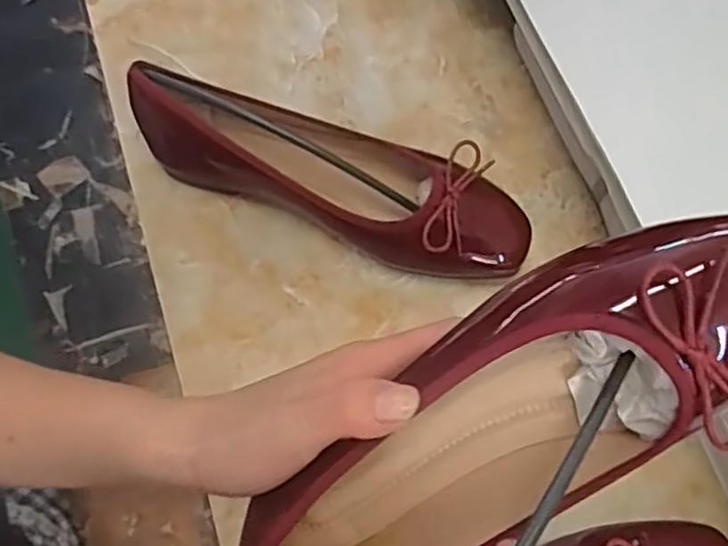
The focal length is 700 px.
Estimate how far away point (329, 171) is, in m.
0.41
